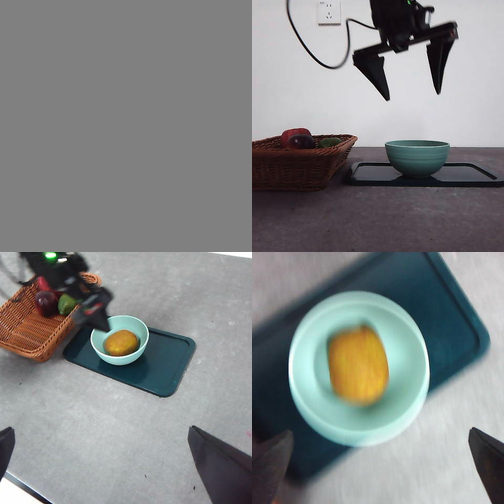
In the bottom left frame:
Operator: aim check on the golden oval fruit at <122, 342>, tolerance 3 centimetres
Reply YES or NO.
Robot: NO
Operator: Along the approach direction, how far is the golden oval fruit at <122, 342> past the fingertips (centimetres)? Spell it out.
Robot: thirty-seven centimetres
